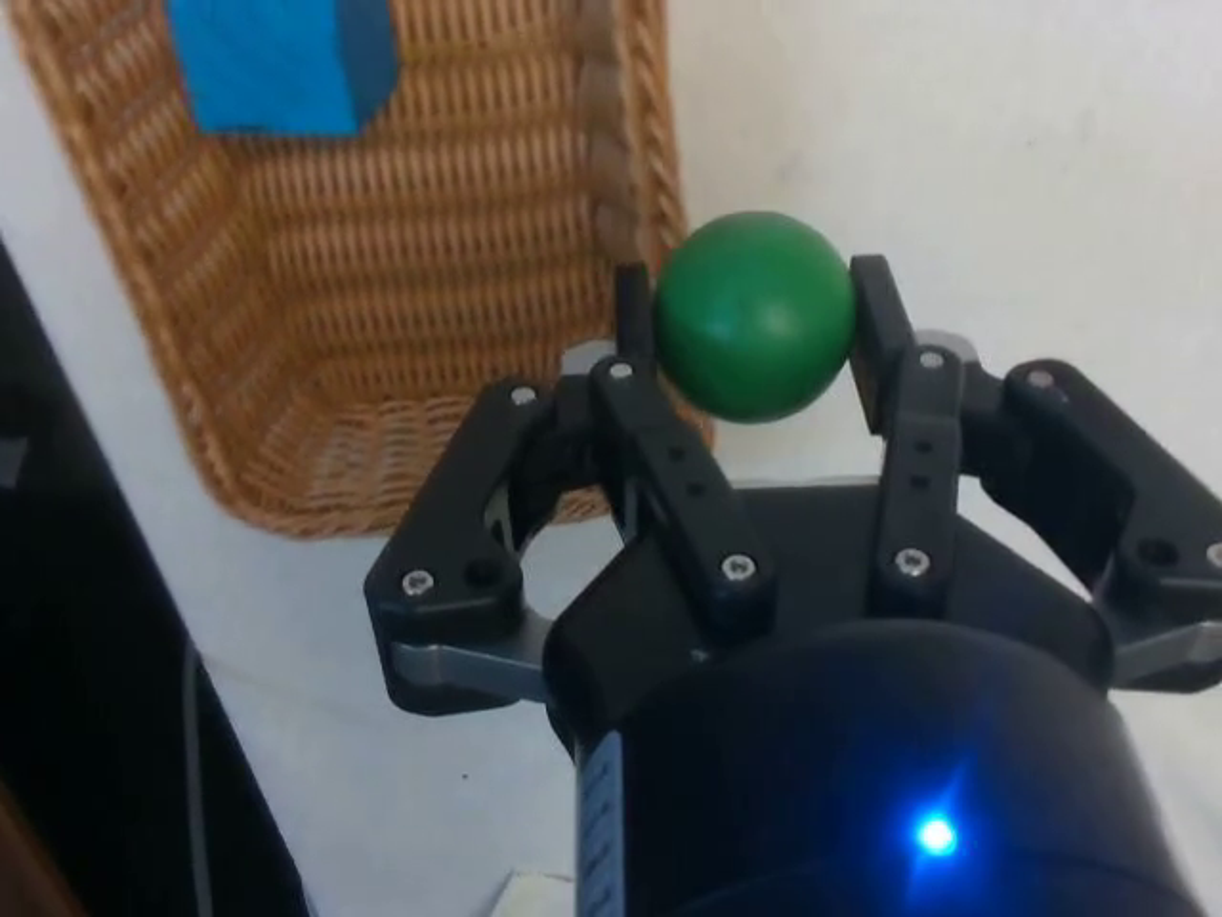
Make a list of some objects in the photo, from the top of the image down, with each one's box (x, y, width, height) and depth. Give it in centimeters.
1. brown wicker basket: [10, 0, 674, 537]; 44.6 cm
2. blue block: [168, 0, 231, 136]; 33.6 cm

